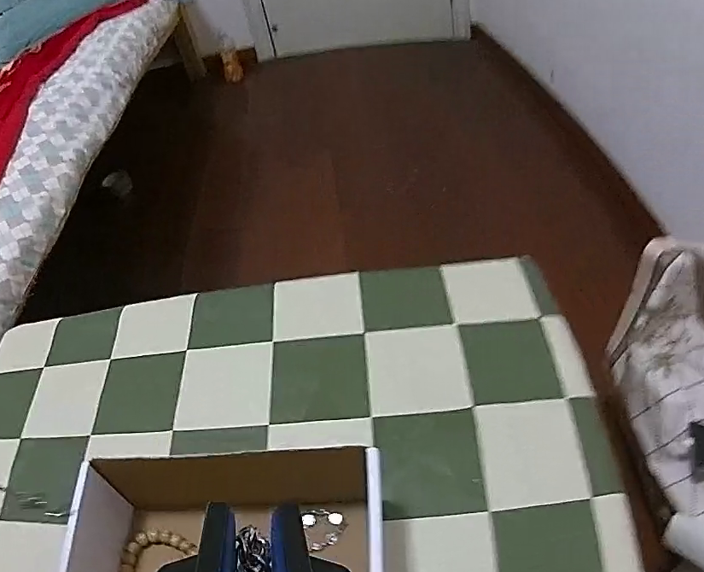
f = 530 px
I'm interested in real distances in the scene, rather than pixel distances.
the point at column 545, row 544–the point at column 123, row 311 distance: 41.7 centimeters
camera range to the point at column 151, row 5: 144.9 centimeters
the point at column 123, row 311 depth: 47.4 centimeters
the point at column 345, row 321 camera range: 43.9 centimeters
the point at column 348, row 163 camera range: 144.9 centimeters
